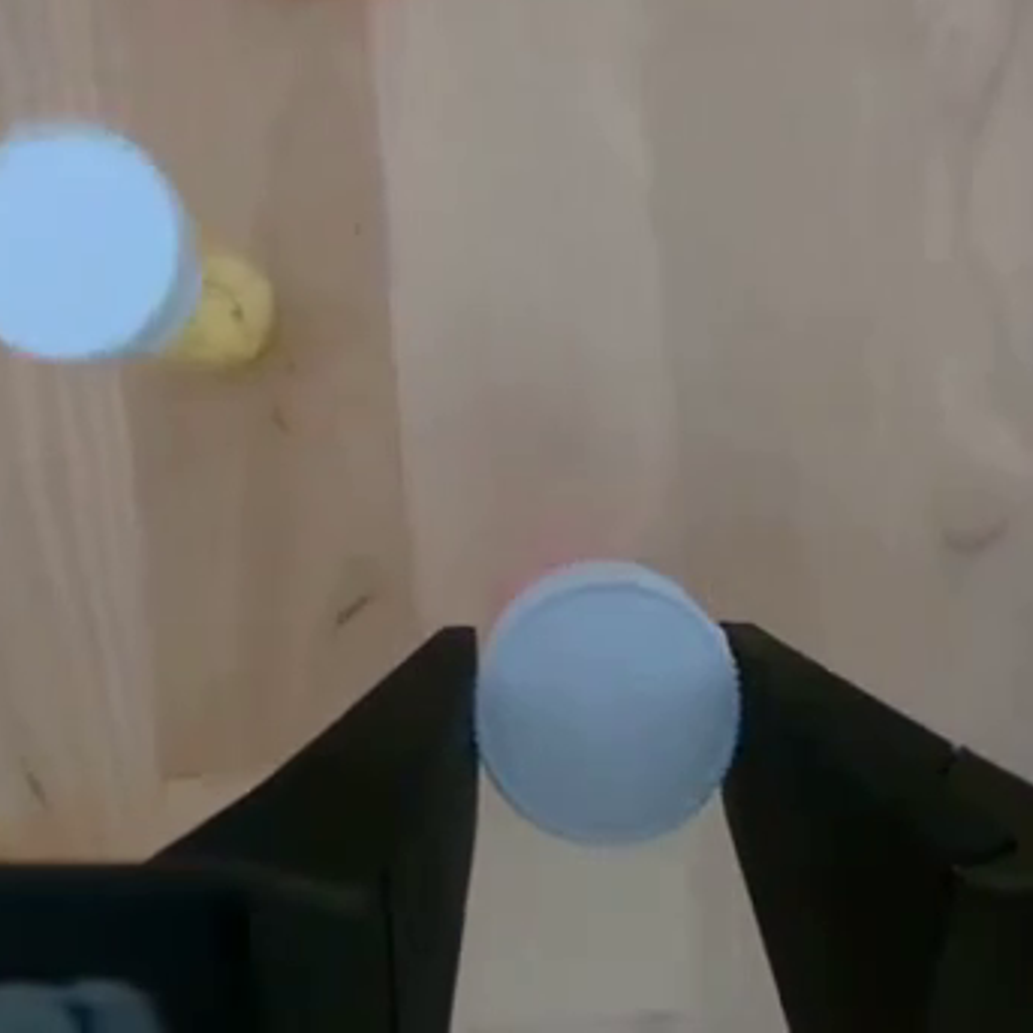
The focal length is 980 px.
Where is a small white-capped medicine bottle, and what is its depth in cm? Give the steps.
Location: (91, 281)
Endpoints: (108, 356), (116, 133)
Span in pixels = sqrt((116 - 108)^2 + (356 - 133)^2) = 223 px
Real span ≈ 2.5 cm
Distance from the camera = focal length * real span / span in pixels = 980 * 2.5 / 223 = 11.0 cm
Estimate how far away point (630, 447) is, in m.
0.17
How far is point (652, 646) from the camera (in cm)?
9.4
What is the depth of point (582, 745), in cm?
9.3
